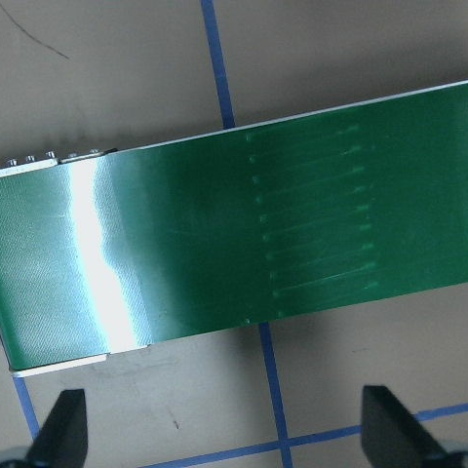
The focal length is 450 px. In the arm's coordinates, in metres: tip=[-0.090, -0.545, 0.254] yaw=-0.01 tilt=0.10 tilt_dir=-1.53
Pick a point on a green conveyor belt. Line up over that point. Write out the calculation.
Green conveyor belt: at (129, 249)
Where the gripper would land: (199, 260)
Gap right in the image ≈ -0.054 m
Gap up in the image ≈ 0.009 m
Image right, in the arm's axes = (cos(yaw), sin(yaw)) = (cos(-0.01), sin(-0.01)) = (1.000, -0.010)
Image up, in the arm's axes = (-sin(yaw), cos(yaw)) = (0.010, 1.000)
Move = gap right · image right + gap up · image up = -0.054 · (1.000, -0.010) + 0.009 · (0.010, 1.000) = (-0.054, 0.010) m
Target = tip + move = (-0.090, -0.545) + (-0.054, 0.010) = (-0.144, -0.535) m
Length of the move = √((-0.054)² + 0.010²) = 0.055 m
Lined up already (within 0.02 m)? 0.055 ≥ 0.02, so no
